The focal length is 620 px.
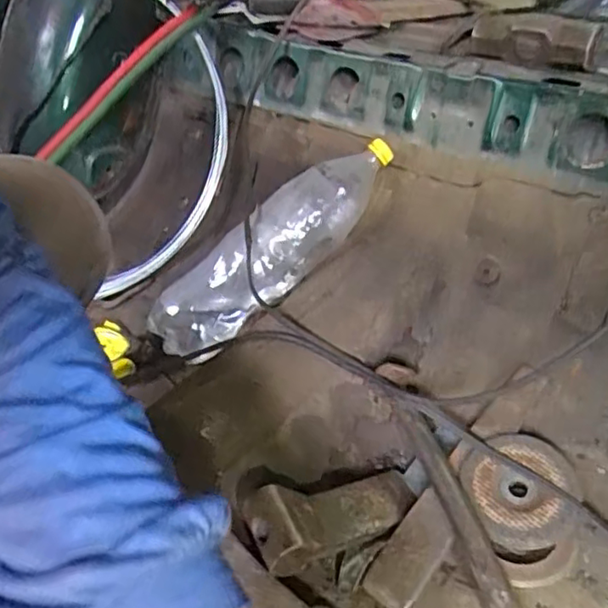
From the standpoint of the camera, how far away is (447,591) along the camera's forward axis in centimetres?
49.1

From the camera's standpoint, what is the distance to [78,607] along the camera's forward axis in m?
0.26

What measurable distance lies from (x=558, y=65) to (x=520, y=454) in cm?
39.2

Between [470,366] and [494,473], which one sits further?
[470,366]

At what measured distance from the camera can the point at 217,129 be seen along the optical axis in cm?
93.7

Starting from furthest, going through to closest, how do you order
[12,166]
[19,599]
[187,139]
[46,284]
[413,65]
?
[187,139]
[413,65]
[12,166]
[46,284]
[19,599]

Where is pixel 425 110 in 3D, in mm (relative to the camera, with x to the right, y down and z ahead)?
(138, -220, 703)

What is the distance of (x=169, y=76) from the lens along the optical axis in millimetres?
990

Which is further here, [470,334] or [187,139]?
[187,139]

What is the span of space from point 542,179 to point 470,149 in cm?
9.5

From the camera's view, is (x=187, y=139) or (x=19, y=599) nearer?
(x=19, y=599)

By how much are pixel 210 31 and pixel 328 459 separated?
0.67 m

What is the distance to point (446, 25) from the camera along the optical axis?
32.05 inches

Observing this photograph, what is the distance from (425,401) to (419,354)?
100 millimetres

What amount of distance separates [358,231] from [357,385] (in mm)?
201

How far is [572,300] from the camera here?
0.59 metres

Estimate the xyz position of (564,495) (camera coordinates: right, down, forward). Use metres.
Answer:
(0.215, 0.158, 0.510)

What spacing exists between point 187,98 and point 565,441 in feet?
2.46

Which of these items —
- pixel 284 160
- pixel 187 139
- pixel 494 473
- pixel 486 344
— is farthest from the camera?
pixel 187 139

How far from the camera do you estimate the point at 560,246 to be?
60.3cm

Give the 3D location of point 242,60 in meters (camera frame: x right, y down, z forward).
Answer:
(-0.089, -0.353, 0.900)

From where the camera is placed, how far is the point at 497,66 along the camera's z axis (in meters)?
0.65

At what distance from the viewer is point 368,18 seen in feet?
2.60
